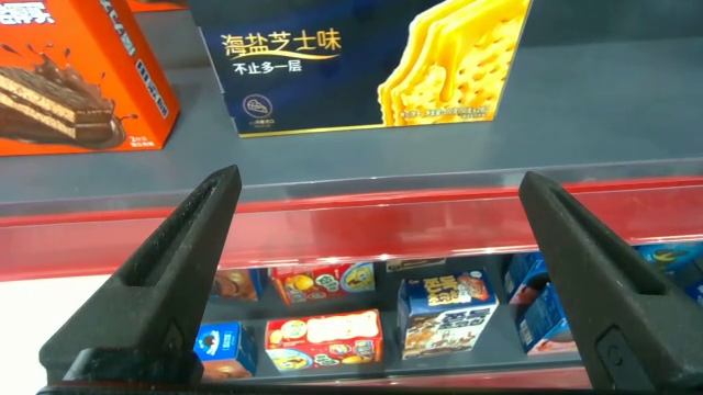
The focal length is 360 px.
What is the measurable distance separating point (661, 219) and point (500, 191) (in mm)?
104

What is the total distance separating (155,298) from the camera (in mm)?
75

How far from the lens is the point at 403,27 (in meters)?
0.222

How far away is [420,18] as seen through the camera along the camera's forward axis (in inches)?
8.55

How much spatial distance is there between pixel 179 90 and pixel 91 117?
82mm

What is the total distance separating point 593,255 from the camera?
88mm

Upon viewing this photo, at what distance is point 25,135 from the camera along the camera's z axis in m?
0.261

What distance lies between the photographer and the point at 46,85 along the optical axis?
231 millimetres

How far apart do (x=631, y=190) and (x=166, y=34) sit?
42.0 cm

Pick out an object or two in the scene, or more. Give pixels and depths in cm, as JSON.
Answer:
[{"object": "red edge strip", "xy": [363, 224], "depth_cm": 23.1}]

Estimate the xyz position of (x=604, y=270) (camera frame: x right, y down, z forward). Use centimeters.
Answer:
(6.0, 1.6, 8.4)

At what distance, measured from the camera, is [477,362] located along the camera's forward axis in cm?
54.9

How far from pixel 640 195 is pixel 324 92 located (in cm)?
21.8

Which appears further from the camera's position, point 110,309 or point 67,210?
point 67,210

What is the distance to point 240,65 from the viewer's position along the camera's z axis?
0.783 ft

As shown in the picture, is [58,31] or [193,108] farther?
[193,108]

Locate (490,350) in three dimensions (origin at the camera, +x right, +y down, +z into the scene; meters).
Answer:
(0.218, 0.229, 0.558)

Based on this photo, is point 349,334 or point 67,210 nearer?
point 67,210
